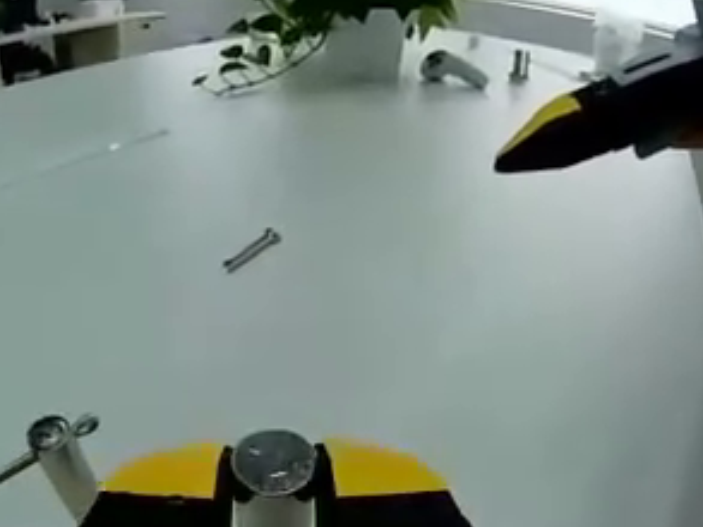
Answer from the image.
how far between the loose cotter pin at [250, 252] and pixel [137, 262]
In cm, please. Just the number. 7
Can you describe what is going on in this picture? A gripper with yellow and black fingers holds a round-topped metallic object above a pale tabletop. A small metal pin lies on the surface, and another yellow and black gripper finger reaches in from the right. A leafy potted plant and a few small items sit toward the back.
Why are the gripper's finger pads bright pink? They're yellow and black, not pink.
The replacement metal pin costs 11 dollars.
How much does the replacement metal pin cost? 11 dollars
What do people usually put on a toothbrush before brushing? Toothpaste
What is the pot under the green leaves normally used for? It holds soil and roots so a plant can grow in it.
